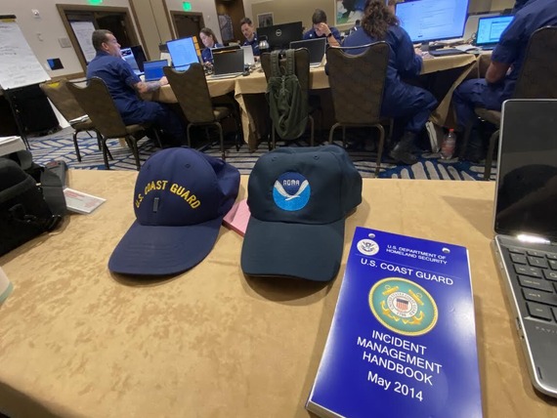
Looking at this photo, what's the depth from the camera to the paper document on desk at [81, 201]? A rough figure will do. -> About 1.0 metres
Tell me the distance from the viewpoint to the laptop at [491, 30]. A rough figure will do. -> About 2.3 metres
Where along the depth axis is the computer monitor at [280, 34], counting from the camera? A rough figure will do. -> About 3.0 metres
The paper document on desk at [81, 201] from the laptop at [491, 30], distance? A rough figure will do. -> About 2.7 metres
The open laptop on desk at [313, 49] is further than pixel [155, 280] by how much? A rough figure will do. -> About 1.7 metres
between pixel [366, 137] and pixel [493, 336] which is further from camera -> Pixel [366, 137]
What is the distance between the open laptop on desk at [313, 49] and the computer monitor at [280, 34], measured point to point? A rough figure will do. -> About 0.6 metres
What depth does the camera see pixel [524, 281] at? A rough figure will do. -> About 0.7 metres
